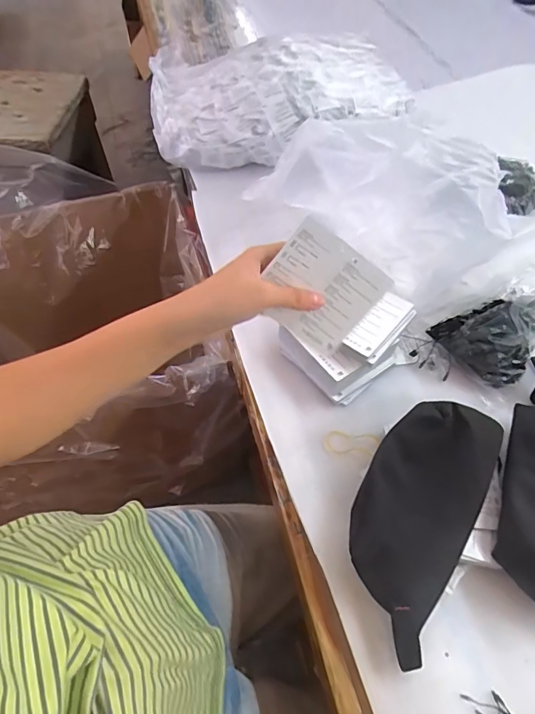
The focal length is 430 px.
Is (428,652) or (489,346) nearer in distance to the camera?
(428,652)

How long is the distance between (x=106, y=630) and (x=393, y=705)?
22.6cm

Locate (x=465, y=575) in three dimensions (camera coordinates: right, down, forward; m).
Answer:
(0.174, 0.192, 0.379)

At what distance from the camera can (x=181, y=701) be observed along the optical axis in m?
0.32

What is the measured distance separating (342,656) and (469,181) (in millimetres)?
435

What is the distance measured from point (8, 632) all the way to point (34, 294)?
81.6 centimetres

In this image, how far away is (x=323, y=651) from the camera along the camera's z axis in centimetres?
36.1

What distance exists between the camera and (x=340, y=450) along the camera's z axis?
0.45m

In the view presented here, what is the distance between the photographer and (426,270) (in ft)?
1.54

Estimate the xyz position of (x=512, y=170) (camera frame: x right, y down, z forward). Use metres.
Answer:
(0.356, -0.271, 0.628)

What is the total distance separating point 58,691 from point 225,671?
0.18m

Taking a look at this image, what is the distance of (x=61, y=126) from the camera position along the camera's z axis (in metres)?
1.25

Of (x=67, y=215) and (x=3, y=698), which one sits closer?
(x=3, y=698)

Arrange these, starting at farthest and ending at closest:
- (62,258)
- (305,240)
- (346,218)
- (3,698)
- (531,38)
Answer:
(531,38) > (62,258) > (346,218) > (305,240) > (3,698)

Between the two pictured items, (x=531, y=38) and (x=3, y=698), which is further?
(x=531, y=38)

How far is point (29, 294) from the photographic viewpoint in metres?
0.92

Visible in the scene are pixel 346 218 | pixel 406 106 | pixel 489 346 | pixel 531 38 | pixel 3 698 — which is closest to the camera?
pixel 3 698

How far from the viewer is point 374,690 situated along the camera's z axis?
1.108ft

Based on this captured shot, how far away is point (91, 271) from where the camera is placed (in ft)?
3.08

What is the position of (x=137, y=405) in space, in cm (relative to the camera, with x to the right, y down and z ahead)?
(-20.4, 7.6, 67.9)

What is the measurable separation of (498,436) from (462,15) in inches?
50.05

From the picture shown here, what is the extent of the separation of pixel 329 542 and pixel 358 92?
634 mm

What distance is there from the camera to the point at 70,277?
0.92 m
